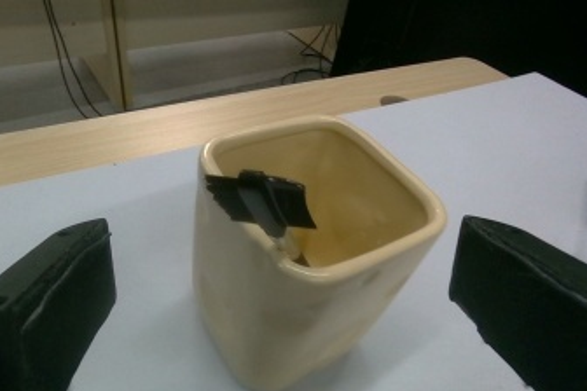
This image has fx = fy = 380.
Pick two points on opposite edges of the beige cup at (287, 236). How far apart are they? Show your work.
Actual span: about 12.2 cm
Endpoints: (208, 326), (372, 140)
Apparent span = sqrt((372 - 208)^2 + (326 - 140)^2) = 248 px
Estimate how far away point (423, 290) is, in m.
0.254
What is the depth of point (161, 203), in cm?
27.8
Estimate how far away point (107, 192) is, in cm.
27.8
